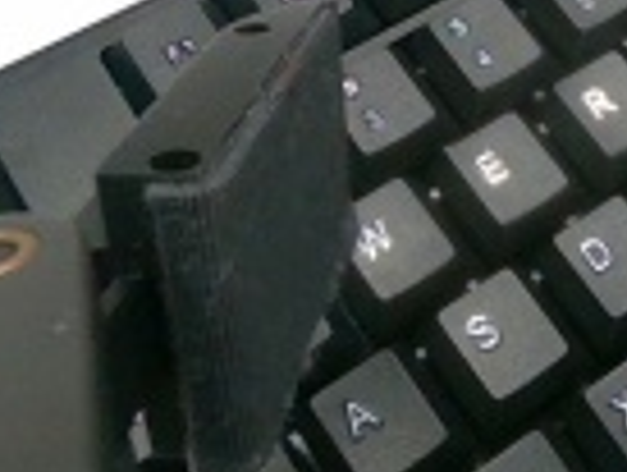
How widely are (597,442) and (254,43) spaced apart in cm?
6.5

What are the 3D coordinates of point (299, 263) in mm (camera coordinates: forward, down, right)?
(97, 2, -1)

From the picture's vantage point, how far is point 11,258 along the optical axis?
0.082 meters

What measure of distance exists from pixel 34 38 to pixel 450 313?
8.8cm

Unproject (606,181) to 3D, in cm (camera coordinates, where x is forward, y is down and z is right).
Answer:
(13.6, -0.8, 4.1)

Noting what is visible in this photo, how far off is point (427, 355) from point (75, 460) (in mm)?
74

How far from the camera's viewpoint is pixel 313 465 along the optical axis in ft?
0.421

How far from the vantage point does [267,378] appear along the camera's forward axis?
9.0 cm

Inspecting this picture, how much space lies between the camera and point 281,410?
9.3 centimetres

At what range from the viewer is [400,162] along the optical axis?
0.141m

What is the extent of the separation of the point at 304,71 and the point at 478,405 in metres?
0.052

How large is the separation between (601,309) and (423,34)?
4.9 cm

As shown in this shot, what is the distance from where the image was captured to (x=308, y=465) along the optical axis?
0.421 ft

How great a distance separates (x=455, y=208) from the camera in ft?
0.453

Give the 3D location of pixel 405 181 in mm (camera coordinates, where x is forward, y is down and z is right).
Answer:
(137, -8, 13)

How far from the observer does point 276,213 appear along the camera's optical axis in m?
0.091

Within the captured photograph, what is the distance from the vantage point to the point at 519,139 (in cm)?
13.7
